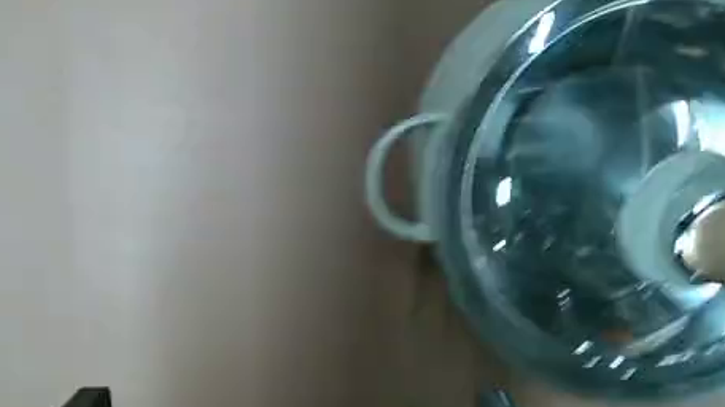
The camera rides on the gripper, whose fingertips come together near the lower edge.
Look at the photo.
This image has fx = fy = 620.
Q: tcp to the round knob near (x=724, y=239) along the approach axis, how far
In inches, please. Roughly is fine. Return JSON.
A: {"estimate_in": 4}
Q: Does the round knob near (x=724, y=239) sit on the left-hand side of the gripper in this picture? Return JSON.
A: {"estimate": false}
